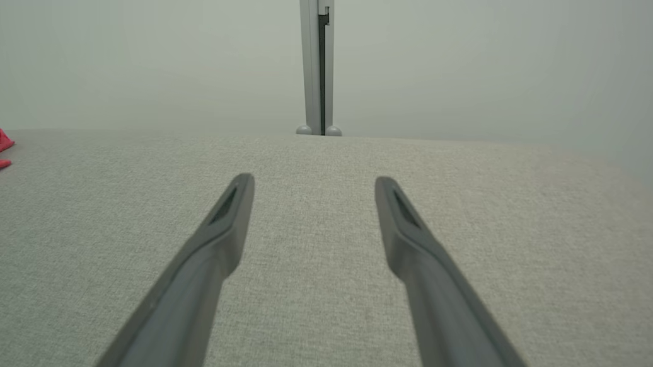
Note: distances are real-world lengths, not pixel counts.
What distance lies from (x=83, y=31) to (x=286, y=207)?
759 mm

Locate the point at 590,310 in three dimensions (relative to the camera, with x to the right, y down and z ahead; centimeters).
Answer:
(18.3, 8.8, 21.5)

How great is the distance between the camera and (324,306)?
0.705ft

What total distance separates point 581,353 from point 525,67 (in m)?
0.581

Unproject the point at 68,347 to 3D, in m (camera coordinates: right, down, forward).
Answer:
(-0.165, 0.105, 0.191)

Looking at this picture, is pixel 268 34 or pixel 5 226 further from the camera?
pixel 268 34

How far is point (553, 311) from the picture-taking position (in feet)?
0.701

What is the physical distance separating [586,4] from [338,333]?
69.7 cm

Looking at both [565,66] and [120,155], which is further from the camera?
[565,66]

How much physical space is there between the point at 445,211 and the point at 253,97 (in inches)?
22.12

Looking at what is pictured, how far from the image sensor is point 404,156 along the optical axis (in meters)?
0.390

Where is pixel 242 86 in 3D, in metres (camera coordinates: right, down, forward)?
(-0.196, -0.228, 0.709)

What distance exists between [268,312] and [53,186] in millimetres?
308

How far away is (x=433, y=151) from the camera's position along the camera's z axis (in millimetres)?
404

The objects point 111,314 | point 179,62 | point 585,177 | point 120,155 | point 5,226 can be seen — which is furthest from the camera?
point 179,62

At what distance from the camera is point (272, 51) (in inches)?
25.71

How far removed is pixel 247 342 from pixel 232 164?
0.223 meters

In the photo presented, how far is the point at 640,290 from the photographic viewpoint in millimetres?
228

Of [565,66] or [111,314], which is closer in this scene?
[111,314]

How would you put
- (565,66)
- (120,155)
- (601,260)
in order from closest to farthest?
1. (601,260)
2. (120,155)
3. (565,66)

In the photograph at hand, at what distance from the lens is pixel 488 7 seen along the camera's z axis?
1.816 ft

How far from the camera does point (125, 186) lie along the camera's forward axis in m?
0.330

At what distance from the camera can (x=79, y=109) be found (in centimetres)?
80.5
